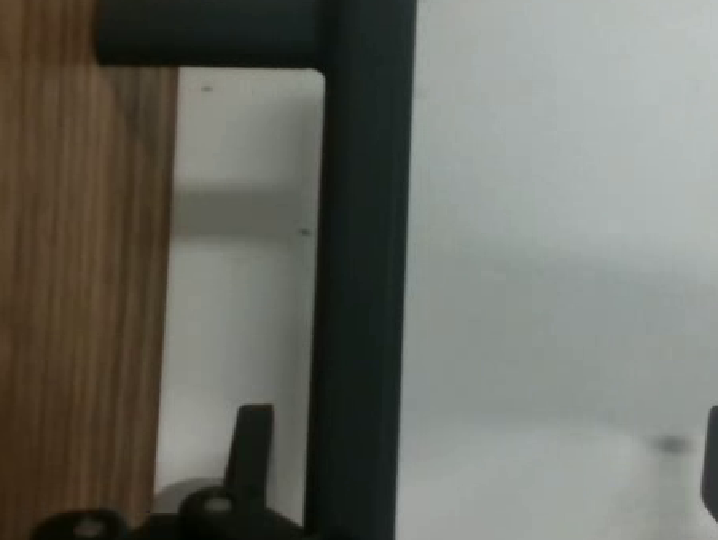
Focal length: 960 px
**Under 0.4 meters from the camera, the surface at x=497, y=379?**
yep

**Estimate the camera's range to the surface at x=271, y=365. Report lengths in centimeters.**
It's roughly 23.0 centimeters from the lens.

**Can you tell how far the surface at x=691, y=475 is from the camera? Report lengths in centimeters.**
Approximately 22.0 centimeters.

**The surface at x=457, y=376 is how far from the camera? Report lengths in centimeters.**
22.6 centimeters or so.

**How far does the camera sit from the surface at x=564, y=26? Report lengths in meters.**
It's about 0.230 meters away.

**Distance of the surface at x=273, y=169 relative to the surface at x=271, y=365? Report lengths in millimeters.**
About 48 millimeters apart.

